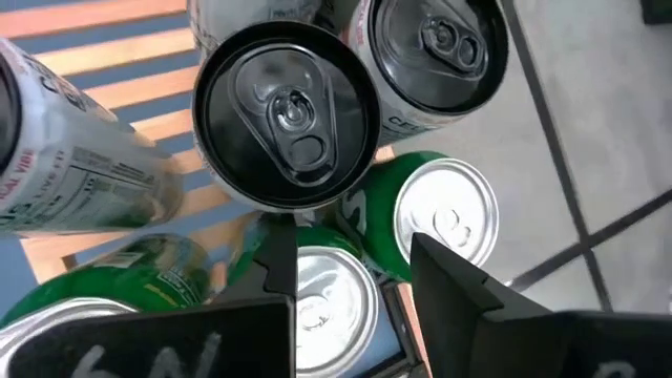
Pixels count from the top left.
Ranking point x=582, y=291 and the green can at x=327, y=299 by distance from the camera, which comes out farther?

Of point x=582, y=291 and the green can at x=327, y=299, the camera is farther from point x=582, y=291.

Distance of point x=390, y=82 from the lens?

The depth of point x=390, y=82 is 0.105 m.

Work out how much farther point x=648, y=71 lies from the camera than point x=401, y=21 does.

Subtracting the depth of point x=401, y=21 from that of point x=648, y=71 gives 1.681 m.

